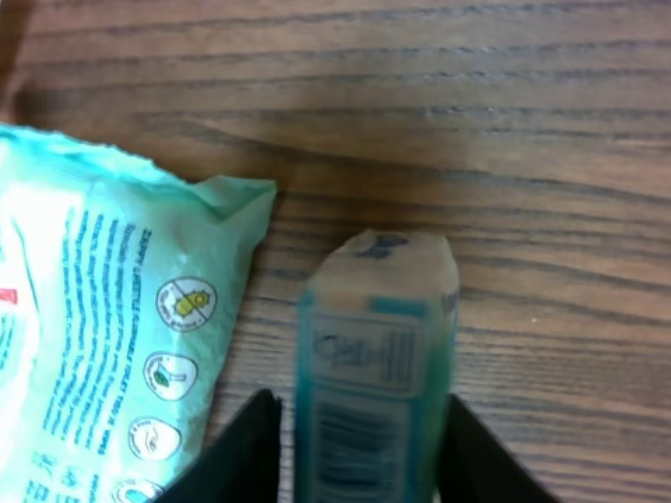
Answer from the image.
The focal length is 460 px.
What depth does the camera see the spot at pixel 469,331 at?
122 millimeters
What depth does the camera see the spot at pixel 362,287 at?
71 millimeters
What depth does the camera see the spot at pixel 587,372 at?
120 millimeters
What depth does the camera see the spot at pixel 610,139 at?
106 millimeters
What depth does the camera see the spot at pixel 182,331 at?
102 millimeters
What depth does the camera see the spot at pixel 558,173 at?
110 millimeters
